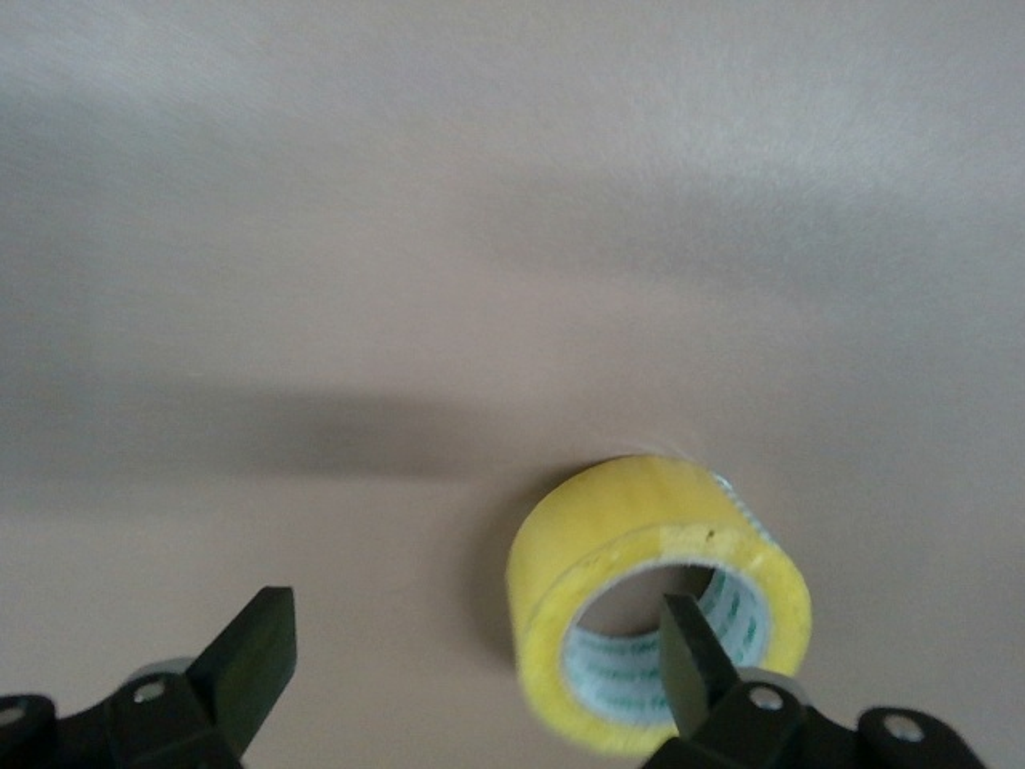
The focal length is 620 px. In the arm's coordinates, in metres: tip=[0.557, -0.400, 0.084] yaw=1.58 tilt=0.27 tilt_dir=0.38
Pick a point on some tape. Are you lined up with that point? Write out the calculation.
Tape: pixel (631, 516)
Where the gripper would land: (469, 482)
Gap right in the picture ≈ 0.051 m
Gap up in the picture ≈ 0.008 m, after correcting for the viewing angle (in raw pixels, the point is below the landing spot)
Picture right, in the arm's axes = (cos(yaw), sin(yaw)) = (cos(1.58), sin(1.58)) = (-0.009, 1.000)
Picture up, in the arm's axes = (-sin(yaw), cos(yaw)) = (-1.000, -0.009)
Move = gap right × picture right + gap up × picture up = 0.051 × (-0.009, 1.000) + 0.008 × (-1.000, -0.009) = (-0.008, 0.051) m
New position = tip + move = (0.557, -0.400) + (-0.008, 0.051) = (0.549, -0.349) m
Length of the move = √((-0.008)² + 0.051²) = 0.052 m
Lined up (within 0.02 m)? 0.052 ≥ 0.02, so no
